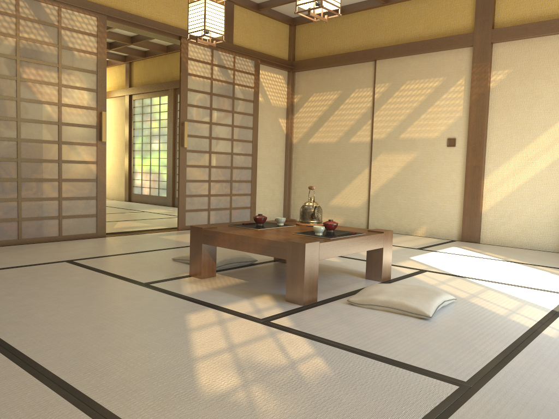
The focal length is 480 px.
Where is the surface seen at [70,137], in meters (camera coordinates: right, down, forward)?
(-2.04, -0.70, 4.72)

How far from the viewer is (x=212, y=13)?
395cm

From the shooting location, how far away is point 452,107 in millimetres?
5681

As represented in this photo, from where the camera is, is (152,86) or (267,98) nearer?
(267,98)

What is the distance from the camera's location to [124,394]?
1576 millimetres

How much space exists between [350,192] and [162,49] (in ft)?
15.8

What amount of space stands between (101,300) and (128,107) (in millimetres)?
8172

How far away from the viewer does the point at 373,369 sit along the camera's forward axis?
6.03 feet

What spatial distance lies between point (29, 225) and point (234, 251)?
204 centimetres

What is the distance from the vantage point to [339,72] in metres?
6.72

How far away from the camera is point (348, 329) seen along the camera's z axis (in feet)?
7.56

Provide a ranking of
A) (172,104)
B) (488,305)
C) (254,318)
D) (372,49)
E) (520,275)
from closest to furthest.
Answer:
(254,318) → (488,305) → (520,275) → (372,49) → (172,104)

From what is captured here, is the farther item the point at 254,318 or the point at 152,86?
the point at 152,86

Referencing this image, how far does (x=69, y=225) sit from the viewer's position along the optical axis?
4779 mm

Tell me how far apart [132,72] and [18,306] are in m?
8.41

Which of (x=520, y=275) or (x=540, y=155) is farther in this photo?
(x=540, y=155)

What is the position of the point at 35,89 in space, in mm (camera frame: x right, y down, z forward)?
(-2241, -1099, 4441)

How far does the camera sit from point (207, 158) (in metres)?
6.04

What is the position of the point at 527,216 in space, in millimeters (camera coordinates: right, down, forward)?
(2657, 79, 5196)

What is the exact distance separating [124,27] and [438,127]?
3741 millimetres

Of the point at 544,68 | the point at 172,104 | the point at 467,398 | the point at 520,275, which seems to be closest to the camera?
the point at 467,398

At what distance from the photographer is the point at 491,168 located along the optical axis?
5415 millimetres

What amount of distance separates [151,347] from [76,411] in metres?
0.54
